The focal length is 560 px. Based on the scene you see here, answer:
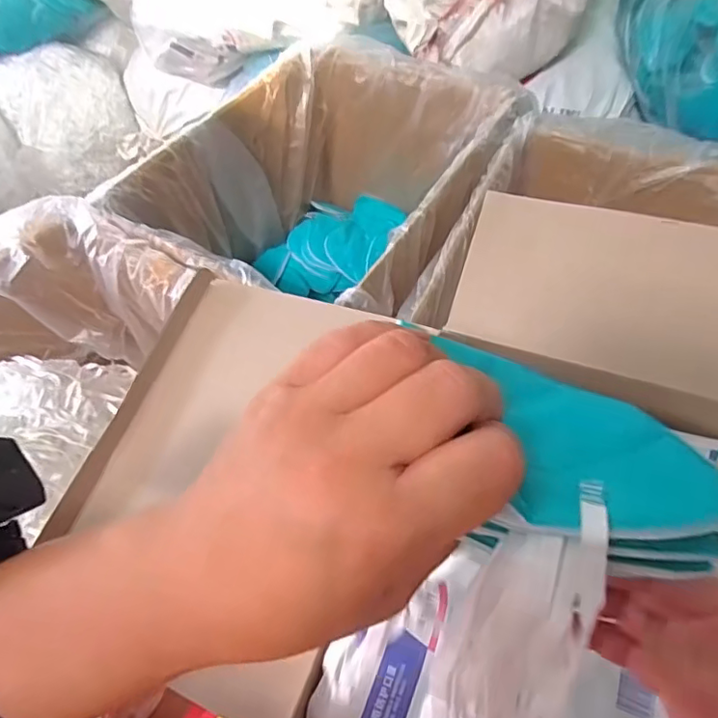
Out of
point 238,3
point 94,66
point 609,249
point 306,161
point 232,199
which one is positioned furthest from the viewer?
point 94,66

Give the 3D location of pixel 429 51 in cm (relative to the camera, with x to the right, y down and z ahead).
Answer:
(15.0, -65.0, 118.1)

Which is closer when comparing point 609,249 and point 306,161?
point 609,249

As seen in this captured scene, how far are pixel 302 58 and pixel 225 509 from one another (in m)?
1.069

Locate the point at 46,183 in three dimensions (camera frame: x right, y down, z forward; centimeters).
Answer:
(-86.8, -48.7, 155.3)

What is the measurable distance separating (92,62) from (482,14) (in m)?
1.135

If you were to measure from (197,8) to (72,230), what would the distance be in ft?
2.767

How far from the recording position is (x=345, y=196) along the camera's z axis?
1.304 m

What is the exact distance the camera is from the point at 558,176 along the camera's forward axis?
2.881 feet

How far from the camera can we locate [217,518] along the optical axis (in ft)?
0.568

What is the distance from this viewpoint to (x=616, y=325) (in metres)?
0.350

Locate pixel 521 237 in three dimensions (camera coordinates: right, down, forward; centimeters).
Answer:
(10.7, -7.9, 36.6)

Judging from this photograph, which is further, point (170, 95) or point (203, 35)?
point (170, 95)

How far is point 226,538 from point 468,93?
96.6 cm

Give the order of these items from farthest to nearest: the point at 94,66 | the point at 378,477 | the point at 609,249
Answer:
the point at 94,66 > the point at 609,249 > the point at 378,477

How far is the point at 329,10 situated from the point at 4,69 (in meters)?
0.926

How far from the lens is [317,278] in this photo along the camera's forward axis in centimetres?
108.0

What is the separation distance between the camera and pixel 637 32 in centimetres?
124.3

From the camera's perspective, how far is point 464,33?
1156mm

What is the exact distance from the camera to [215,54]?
4.556 ft

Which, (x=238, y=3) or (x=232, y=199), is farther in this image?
(x=238, y=3)

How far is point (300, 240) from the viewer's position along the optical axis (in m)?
1.100

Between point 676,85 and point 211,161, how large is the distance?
98.3 centimetres
